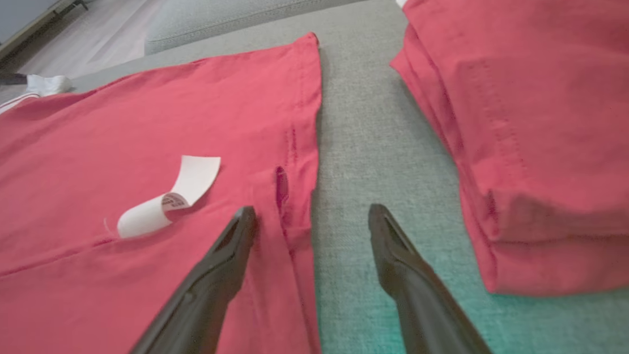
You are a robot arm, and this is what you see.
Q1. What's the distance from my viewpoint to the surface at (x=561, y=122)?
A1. 9.9 cm

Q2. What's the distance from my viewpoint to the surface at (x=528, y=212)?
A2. 9.1 cm

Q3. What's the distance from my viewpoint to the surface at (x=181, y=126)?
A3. 18.7 cm

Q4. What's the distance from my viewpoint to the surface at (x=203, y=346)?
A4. 6.2 cm

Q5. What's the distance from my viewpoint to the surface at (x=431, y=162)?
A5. 13.4 cm

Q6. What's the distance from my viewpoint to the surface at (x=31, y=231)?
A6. 15.1 cm

